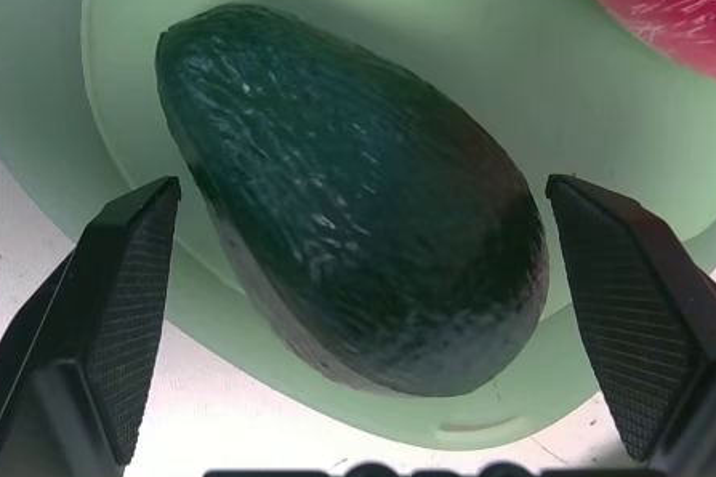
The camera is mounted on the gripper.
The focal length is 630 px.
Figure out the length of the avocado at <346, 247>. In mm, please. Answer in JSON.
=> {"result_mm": 82}
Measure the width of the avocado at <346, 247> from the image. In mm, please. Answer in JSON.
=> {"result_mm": 55}
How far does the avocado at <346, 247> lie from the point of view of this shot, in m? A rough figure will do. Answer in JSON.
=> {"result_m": 0.10}
